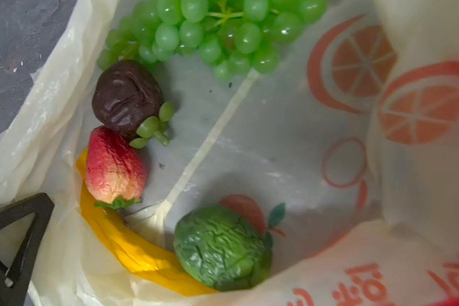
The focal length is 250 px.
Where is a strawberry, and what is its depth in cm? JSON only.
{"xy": [114, 164], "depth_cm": 21.1}
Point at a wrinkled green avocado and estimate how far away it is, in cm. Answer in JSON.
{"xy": [223, 251], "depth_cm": 16.7}
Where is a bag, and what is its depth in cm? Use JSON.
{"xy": [369, 151], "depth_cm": 17.8}
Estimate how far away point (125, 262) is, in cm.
21.4
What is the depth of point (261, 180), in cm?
20.6
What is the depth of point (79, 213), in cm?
20.9
